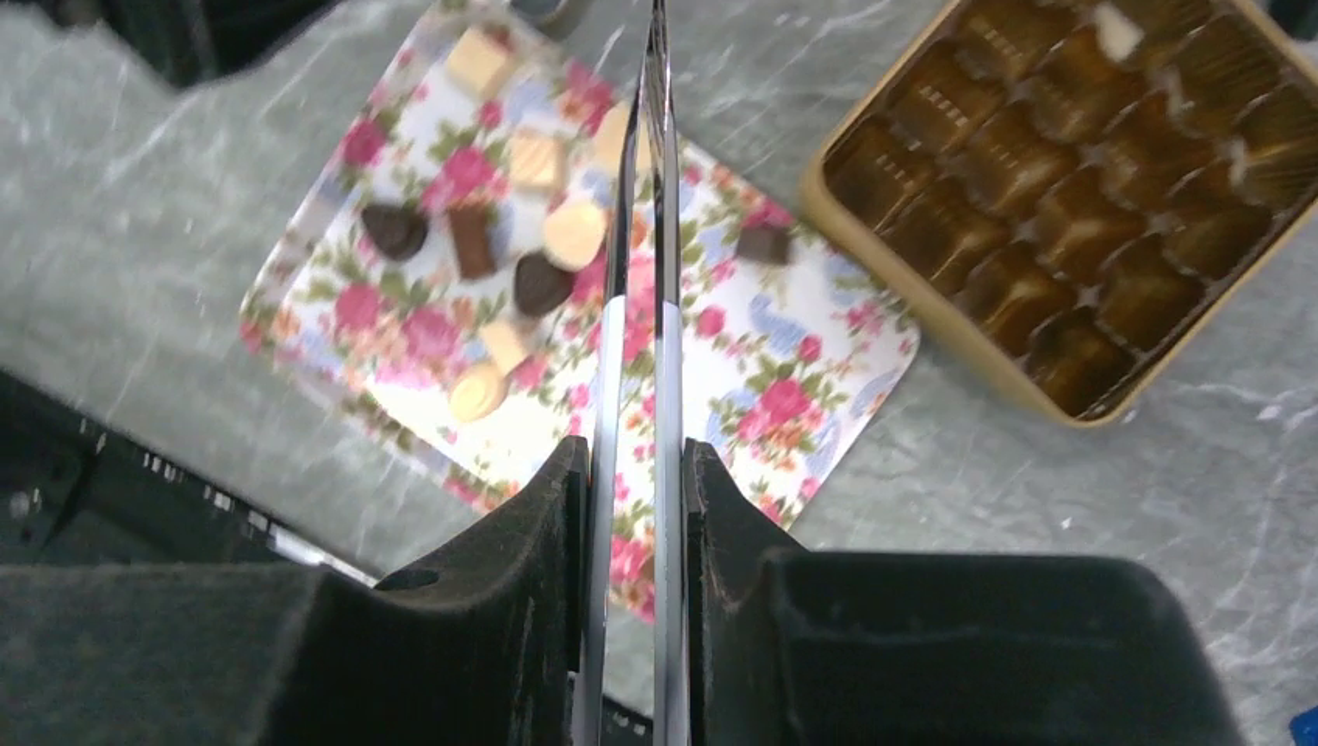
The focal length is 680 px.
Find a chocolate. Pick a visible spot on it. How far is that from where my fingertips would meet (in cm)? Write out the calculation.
Where the fingertips would meet: at (645, 454), depth ~ 14.9 cm
Chocolate: at (395, 226), depth ~ 33.7 cm
Ahead = object depth - fingertip depth = 33.7 - 14.9 = 18.8 cm
Right of the fingertips ~ -13.2 cm
Down from the fingertips ~ -9.1 cm
Straight-line distance = sqrt(ahead**2 + right**2 + down**2) = sqrt(18.8**2 + (-13.2)**2 + (-9.1)**2) = 24.7 cm
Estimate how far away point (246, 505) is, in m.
0.369
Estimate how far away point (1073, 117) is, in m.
0.305
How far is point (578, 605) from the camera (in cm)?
11.8
